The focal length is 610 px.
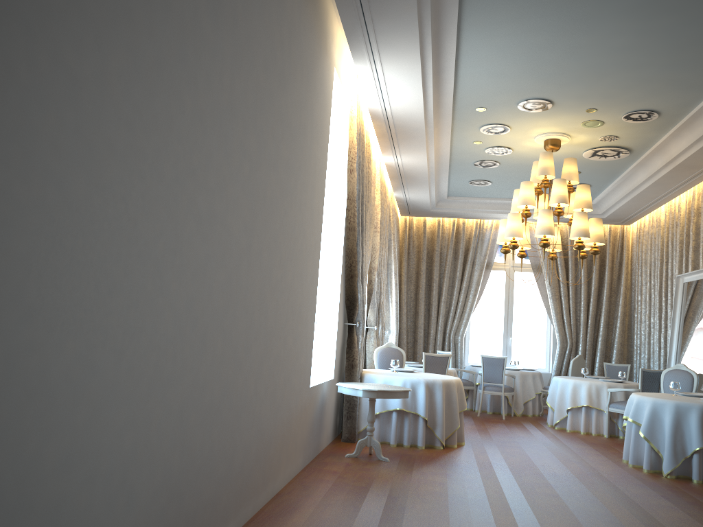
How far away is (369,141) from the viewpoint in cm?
840

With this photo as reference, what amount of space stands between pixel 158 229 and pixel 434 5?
377 centimetres

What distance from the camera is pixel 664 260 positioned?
36.7 ft

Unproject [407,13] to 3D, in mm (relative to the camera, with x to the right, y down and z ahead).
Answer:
(477, -2135, 5195)

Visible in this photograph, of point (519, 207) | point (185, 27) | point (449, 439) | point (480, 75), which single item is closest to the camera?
point (185, 27)

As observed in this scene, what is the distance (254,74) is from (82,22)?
1.84m

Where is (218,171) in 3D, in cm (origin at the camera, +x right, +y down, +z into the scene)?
(-72, -50, 328)

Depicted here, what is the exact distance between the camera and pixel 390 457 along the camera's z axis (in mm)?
6687

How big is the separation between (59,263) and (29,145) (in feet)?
1.27

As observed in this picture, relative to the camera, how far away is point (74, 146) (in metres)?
2.01

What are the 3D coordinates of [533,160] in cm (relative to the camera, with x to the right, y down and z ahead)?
(295, -168, 989)

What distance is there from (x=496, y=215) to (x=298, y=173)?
8827 millimetres

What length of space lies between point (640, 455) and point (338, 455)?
3565 mm

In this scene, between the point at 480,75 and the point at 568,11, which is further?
the point at 480,75

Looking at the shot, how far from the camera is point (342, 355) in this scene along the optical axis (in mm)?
7910

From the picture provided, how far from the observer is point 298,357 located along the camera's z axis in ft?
17.7

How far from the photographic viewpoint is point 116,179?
7.45ft

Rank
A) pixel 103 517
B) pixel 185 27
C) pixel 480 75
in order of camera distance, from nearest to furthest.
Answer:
pixel 103 517 → pixel 185 27 → pixel 480 75

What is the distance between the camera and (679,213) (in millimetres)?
10641

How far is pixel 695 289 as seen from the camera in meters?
9.30

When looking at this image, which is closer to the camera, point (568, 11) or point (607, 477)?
point (568, 11)

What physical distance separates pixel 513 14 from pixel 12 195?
16.5ft

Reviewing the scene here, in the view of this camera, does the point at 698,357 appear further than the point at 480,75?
Yes
